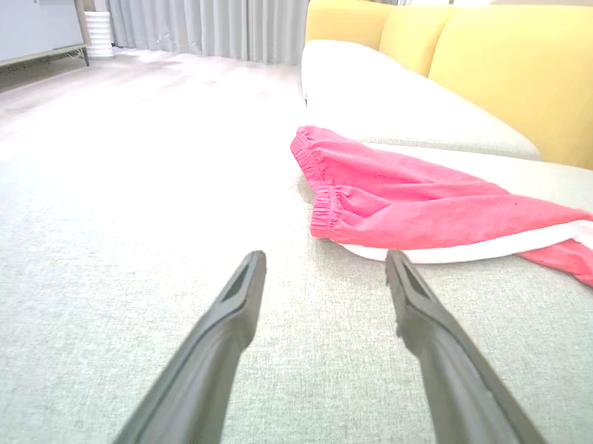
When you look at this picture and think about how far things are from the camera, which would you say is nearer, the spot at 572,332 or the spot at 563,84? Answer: The spot at 572,332.
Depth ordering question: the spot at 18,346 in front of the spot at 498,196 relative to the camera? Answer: Yes.
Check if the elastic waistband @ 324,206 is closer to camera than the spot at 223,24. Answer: Yes.
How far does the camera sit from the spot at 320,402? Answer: 0.173 metres.
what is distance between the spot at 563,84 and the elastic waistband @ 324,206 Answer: 0.871 metres.
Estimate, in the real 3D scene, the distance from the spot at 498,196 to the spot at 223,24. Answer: 3.778 metres.
